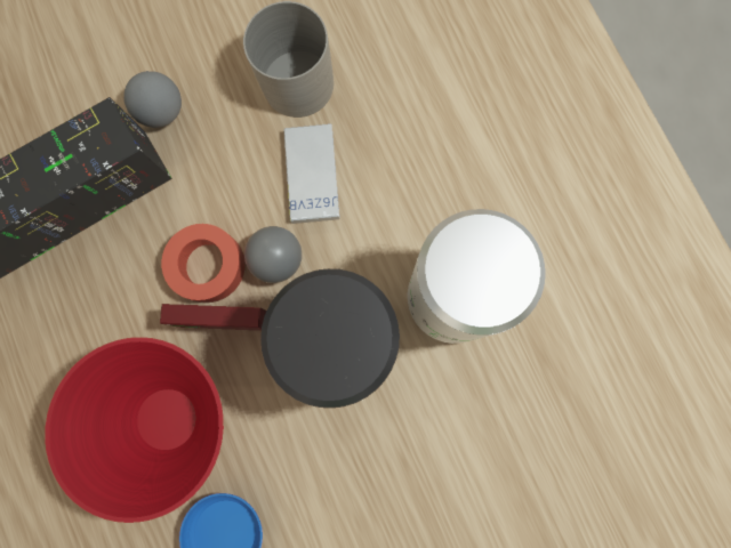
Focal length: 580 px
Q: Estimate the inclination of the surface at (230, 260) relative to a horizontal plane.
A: 0°.
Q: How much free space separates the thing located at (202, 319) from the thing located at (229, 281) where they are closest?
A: 0.5 cm.
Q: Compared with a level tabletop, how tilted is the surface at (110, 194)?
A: 90°.
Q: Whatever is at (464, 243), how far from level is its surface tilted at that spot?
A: 0°.
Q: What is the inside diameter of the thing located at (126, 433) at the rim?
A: 10.4 cm.
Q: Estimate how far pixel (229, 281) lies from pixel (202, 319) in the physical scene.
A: 3.5 cm.
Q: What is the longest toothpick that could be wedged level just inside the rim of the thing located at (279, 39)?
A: 5.4 cm.
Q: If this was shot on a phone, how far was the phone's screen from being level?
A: 9°.
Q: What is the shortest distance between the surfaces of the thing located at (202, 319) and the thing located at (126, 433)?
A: 1.9 cm.
